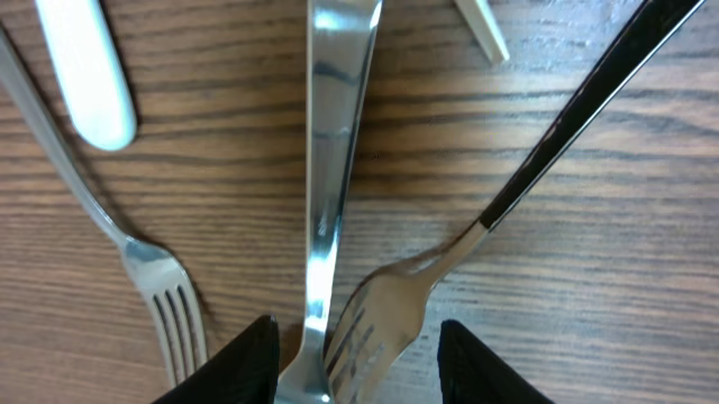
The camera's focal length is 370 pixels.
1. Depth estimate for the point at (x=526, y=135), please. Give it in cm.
9.5
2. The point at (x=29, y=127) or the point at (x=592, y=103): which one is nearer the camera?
point at (x=592, y=103)
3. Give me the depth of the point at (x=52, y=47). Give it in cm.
10.7
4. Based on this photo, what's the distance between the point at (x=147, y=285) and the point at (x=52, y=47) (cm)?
8.5
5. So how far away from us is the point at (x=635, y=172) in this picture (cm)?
9.2
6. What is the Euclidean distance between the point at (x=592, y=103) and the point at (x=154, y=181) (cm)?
13.3
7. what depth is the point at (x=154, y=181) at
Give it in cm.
12.4
